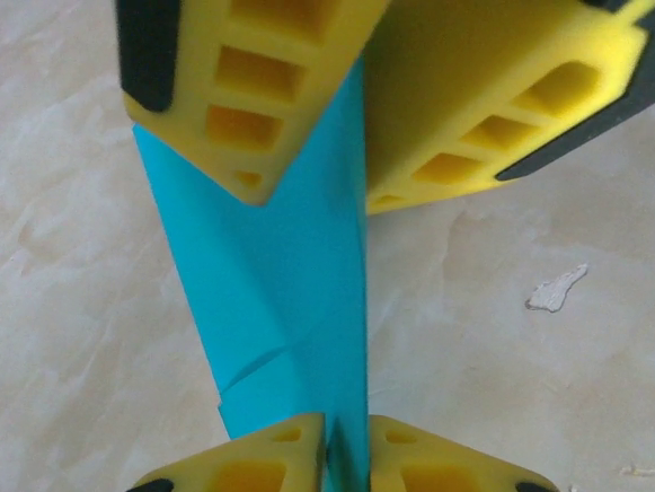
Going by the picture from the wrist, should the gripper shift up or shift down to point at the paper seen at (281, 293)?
Up.
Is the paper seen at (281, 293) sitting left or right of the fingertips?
Left for the paper seen at (281, 293).
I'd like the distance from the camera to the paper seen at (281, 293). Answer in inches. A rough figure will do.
Looks like 5 in.
